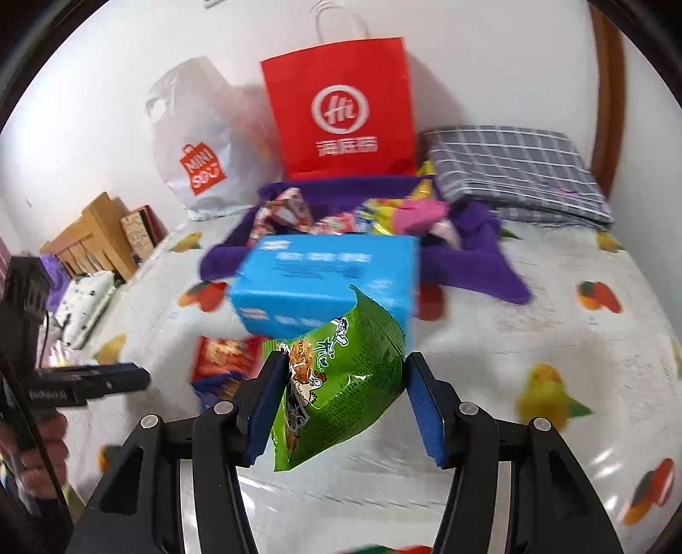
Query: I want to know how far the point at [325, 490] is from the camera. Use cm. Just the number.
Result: 13.7
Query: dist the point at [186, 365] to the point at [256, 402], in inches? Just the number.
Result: 8.1
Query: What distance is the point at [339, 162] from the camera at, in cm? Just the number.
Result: 40.8
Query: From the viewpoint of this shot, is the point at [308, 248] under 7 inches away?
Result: no
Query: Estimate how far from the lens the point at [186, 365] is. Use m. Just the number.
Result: 0.228
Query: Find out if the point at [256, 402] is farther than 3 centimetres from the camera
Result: yes
